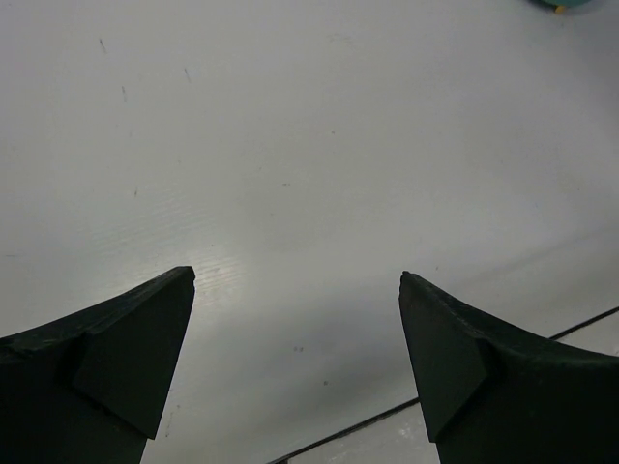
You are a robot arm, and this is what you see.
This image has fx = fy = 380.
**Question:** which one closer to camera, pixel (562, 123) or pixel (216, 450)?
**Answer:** pixel (216, 450)

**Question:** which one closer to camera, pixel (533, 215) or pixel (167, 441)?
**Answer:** pixel (167, 441)

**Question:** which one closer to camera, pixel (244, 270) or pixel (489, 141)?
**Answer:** pixel (244, 270)

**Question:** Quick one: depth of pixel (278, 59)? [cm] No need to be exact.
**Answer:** 40 centimetres

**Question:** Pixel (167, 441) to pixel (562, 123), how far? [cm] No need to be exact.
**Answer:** 55 centimetres

